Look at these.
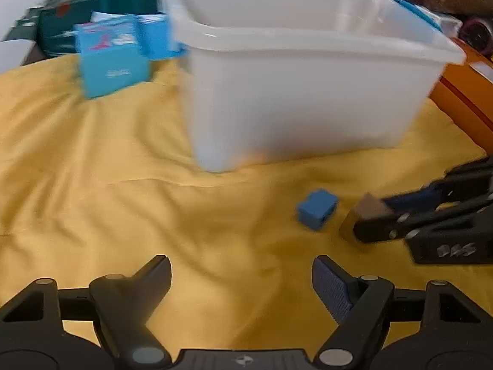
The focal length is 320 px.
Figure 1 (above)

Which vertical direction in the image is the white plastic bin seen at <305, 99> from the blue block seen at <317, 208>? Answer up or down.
Up
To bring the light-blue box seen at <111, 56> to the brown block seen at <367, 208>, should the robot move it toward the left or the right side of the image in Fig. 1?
Right
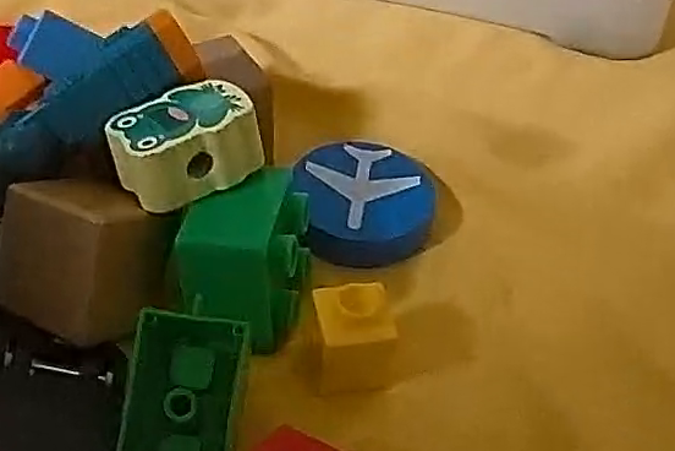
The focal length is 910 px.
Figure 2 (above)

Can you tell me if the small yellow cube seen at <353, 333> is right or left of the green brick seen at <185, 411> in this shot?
Right
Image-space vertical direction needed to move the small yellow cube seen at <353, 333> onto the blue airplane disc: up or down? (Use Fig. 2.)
Up
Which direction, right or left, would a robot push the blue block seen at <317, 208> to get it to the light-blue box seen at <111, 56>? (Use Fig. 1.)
Left
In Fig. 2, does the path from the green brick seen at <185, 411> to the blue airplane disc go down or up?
Up
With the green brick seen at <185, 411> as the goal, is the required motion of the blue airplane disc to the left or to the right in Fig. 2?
Left
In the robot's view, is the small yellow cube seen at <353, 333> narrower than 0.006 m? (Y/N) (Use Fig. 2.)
N
